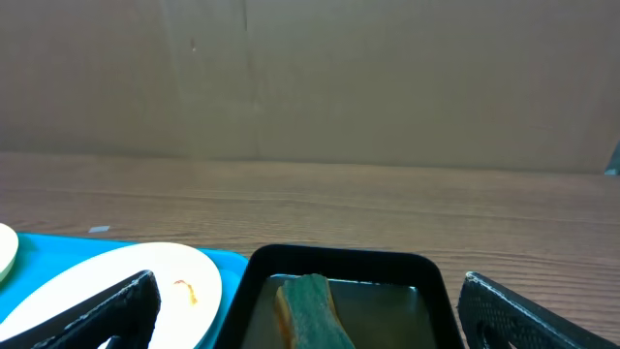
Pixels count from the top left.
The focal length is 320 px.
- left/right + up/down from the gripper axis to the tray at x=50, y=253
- 32.1 centimetres to the left / 18.1 centimetres down
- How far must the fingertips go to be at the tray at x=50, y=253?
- 43.8 centimetres
